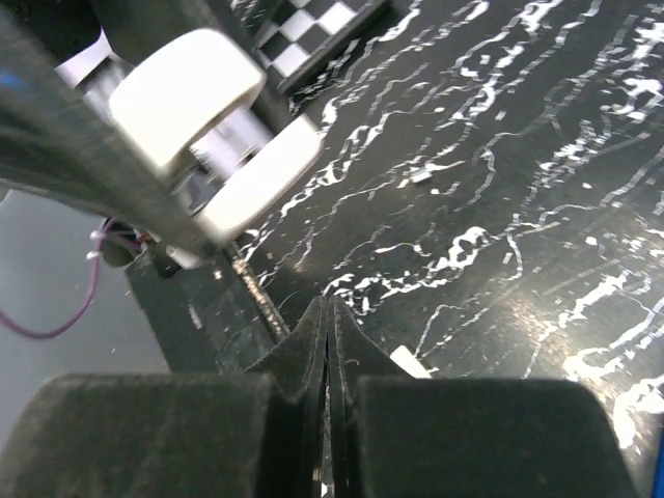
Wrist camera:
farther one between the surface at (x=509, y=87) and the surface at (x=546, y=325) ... The surface at (x=509, y=87).
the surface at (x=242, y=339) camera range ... 421 mm.
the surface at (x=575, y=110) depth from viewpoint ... 362 mm.
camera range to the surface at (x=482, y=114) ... 393 mm.
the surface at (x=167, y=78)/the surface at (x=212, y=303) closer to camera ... The surface at (x=167, y=78).
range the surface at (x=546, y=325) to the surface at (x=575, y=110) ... 196 mm.
